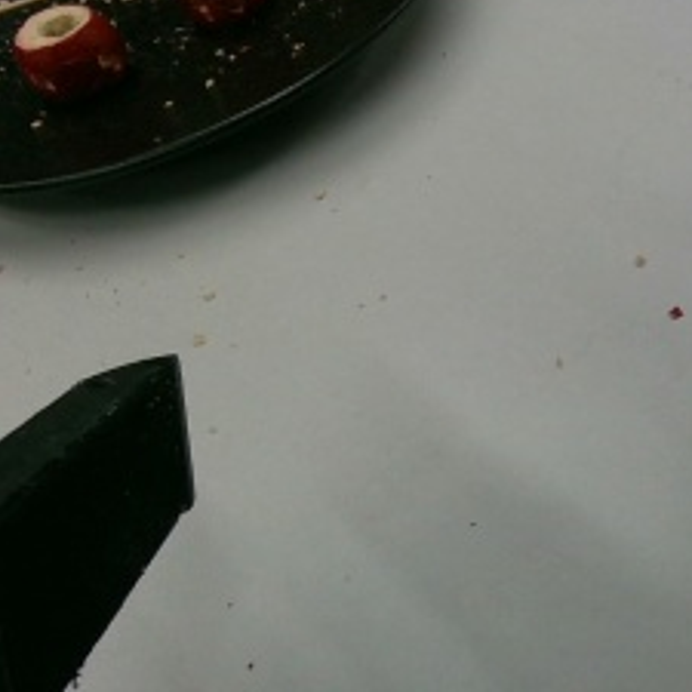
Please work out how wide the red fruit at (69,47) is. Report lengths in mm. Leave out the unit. 29
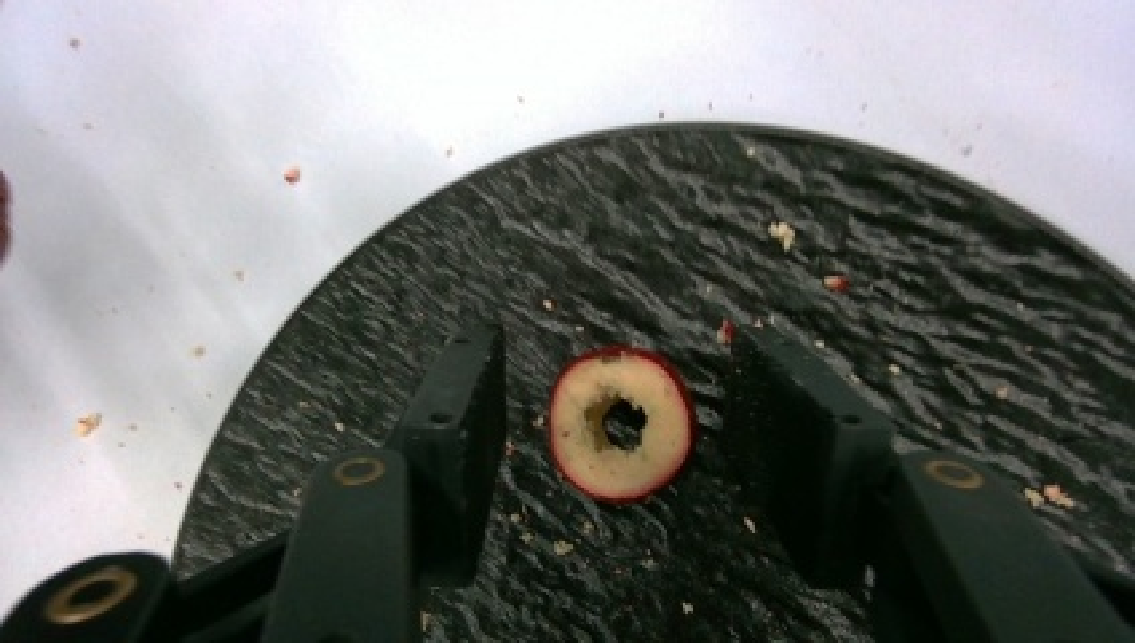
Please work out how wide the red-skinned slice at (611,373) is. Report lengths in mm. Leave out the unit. 27
